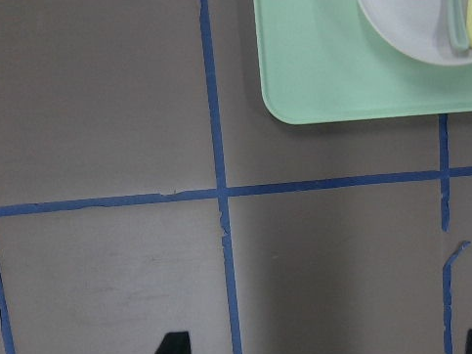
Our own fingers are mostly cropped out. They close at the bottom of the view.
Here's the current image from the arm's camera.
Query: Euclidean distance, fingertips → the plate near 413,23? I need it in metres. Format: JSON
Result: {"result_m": 0.404}
